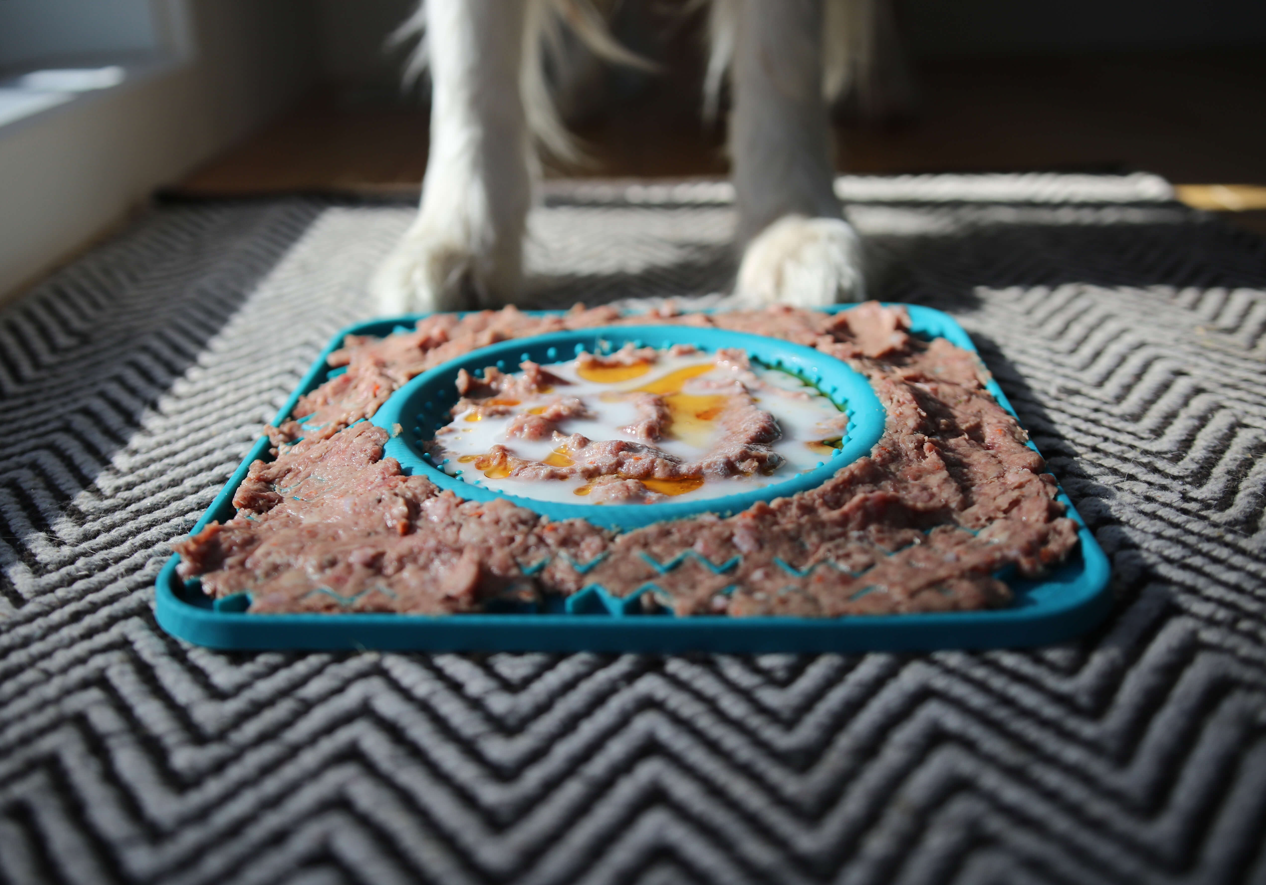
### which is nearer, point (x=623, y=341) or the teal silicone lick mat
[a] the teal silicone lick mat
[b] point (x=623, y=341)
[a]

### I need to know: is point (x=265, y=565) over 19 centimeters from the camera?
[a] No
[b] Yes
[b]

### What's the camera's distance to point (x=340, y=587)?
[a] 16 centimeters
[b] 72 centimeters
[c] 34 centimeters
[c]

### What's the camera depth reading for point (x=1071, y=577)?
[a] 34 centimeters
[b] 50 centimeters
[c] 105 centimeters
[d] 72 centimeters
[a]

